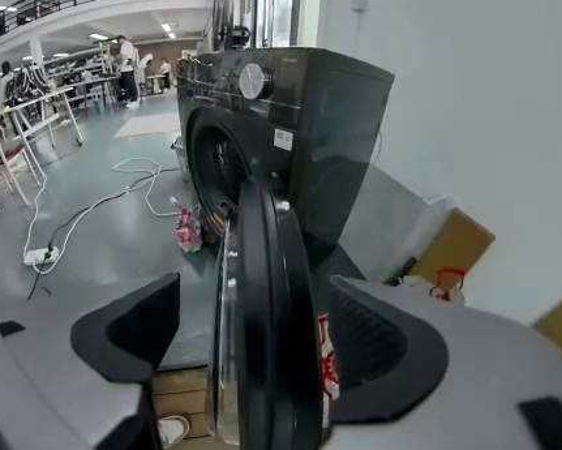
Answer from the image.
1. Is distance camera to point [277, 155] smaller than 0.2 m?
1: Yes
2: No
2: No
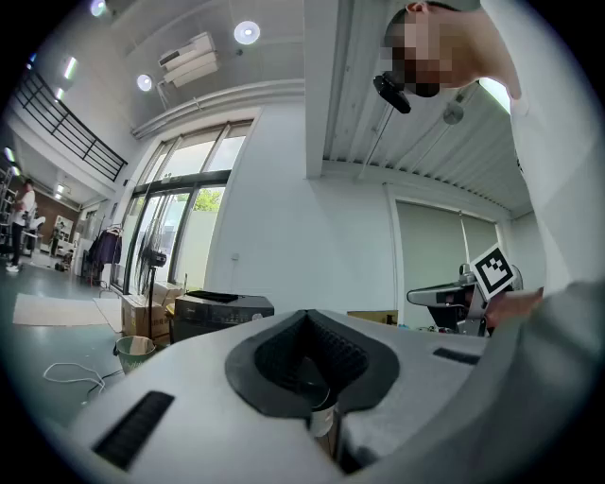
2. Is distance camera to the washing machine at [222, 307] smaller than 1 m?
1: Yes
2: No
1: Yes
